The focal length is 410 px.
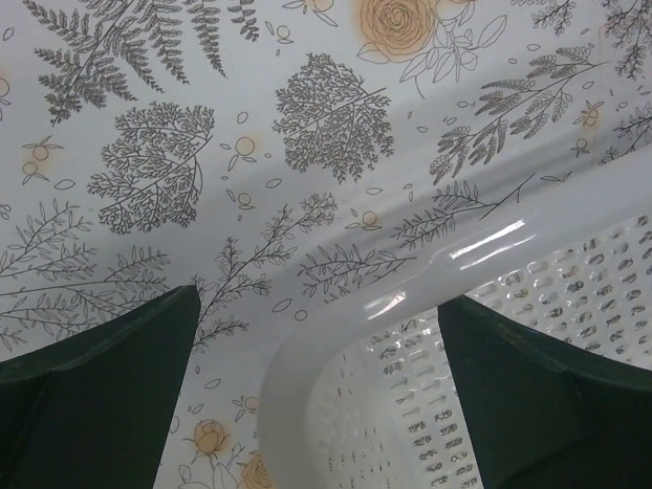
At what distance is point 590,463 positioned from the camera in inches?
2.66

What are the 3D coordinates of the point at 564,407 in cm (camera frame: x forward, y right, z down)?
(7.4, 4.3, 2.9)

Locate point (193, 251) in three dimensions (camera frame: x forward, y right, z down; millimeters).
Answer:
(205, -67, 4)

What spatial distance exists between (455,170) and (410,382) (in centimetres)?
12.0

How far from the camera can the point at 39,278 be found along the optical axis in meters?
0.198

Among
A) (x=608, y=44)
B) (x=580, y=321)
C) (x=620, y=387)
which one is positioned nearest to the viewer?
(x=620, y=387)

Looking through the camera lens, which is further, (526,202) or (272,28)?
(526,202)

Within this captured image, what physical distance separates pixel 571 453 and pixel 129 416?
0.094 metres

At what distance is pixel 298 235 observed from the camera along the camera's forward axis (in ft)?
0.691

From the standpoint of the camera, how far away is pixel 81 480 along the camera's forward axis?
78 mm

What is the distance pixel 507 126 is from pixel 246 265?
15.5 centimetres

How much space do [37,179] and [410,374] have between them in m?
0.216

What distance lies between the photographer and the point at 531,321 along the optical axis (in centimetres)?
23.4

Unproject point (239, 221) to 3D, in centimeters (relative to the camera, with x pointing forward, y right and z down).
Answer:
(20.6, -4.3, -1.2)

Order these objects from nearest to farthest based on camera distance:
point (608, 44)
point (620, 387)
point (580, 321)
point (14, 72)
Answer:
point (620, 387)
point (14, 72)
point (608, 44)
point (580, 321)

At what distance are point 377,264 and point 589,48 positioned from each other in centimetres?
15.9

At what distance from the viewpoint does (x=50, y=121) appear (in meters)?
0.189

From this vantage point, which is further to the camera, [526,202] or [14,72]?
[526,202]

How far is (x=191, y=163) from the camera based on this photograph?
0.200 metres

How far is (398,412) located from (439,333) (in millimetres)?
52

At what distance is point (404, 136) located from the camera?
0.692 ft

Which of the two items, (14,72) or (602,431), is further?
(14,72)

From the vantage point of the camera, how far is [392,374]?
0.757 feet
